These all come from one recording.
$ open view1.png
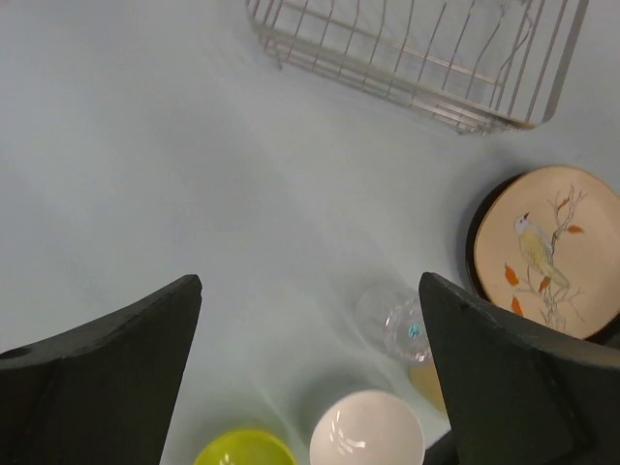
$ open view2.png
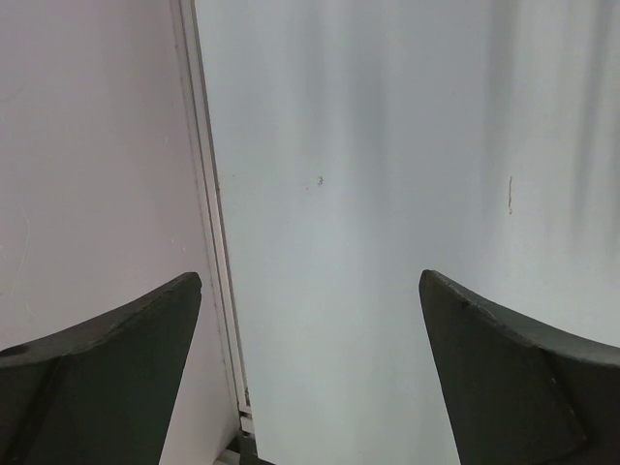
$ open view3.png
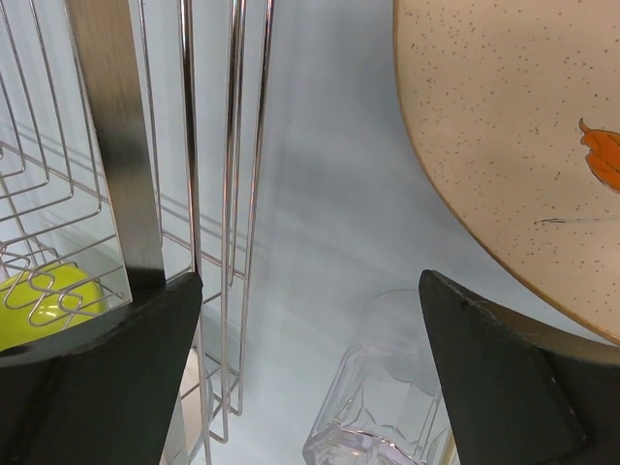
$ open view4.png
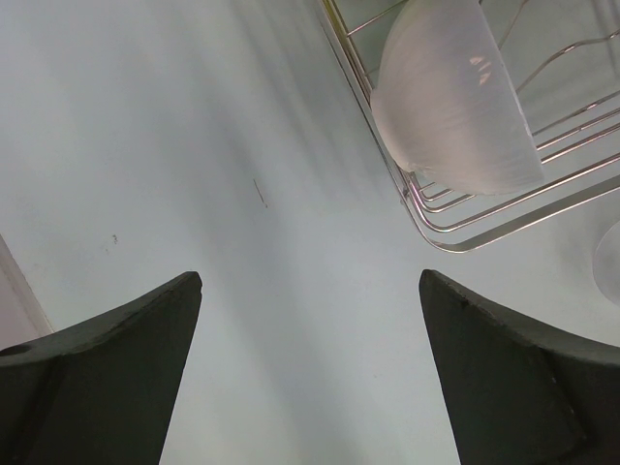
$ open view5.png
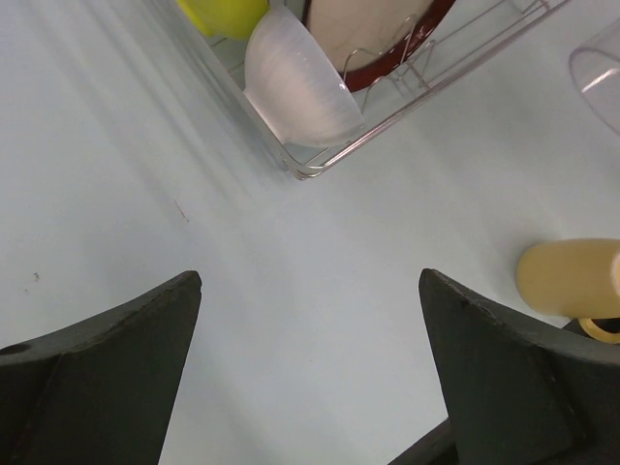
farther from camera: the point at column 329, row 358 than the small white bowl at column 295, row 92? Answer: yes
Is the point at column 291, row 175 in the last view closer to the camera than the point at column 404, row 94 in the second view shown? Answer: no
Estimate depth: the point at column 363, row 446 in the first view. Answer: roughly 17.0 inches
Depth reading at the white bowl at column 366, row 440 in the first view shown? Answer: roughly 17.0 inches
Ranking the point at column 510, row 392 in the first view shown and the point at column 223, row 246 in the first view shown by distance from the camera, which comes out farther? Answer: the point at column 223, row 246 in the first view shown
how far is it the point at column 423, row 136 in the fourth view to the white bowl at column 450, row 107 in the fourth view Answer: roughly 0.8 inches
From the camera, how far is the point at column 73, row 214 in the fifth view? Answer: roughly 13.2 inches
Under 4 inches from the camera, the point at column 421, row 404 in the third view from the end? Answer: no
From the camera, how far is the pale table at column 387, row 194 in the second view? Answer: roughly 11.3 inches
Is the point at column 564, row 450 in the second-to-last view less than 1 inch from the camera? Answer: no
